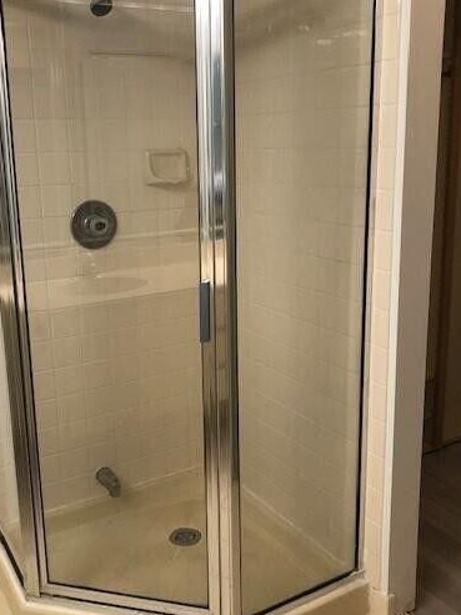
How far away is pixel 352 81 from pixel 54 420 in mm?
1459

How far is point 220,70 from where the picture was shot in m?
1.45

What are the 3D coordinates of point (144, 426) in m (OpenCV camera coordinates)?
(-0.32, 0.44, 2.42)

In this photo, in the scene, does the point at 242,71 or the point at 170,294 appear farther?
the point at 170,294

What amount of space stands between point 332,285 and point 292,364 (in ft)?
1.07

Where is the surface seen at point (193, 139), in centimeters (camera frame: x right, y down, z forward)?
(-10, -45, 171)

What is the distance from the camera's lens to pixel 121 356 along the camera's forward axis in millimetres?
2376

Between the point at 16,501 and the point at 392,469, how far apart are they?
3.72 feet

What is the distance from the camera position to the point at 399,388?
1.81 metres

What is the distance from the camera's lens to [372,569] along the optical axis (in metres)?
2.00

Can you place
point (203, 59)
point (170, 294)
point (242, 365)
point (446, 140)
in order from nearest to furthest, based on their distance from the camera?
point (203, 59) < point (242, 365) < point (170, 294) < point (446, 140)

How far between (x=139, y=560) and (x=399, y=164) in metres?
1.43

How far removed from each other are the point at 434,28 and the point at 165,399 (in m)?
1.47

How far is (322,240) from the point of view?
76.5 inches

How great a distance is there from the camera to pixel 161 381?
91.3 inches

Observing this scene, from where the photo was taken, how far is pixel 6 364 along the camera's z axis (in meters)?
1.85

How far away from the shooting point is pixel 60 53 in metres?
1.99

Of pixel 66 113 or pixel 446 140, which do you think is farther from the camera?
pixel 446 140

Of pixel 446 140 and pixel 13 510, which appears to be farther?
pixel 446 140

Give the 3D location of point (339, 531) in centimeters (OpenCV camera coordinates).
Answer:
(34, 70, 206)

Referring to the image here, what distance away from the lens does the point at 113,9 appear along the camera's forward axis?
196 centimetres

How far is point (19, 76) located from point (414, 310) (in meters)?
1.31

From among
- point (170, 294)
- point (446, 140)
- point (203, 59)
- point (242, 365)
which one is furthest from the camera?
point (446, 140)
